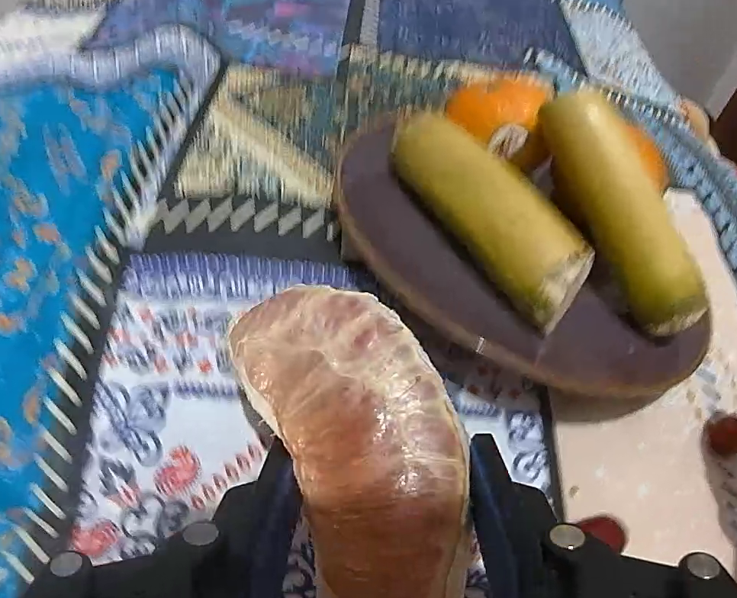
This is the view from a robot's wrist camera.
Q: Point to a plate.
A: [448, 278]
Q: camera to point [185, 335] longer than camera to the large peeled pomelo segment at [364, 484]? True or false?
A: True.
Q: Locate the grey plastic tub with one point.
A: Not in view.
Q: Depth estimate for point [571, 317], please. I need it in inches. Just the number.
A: 7.3
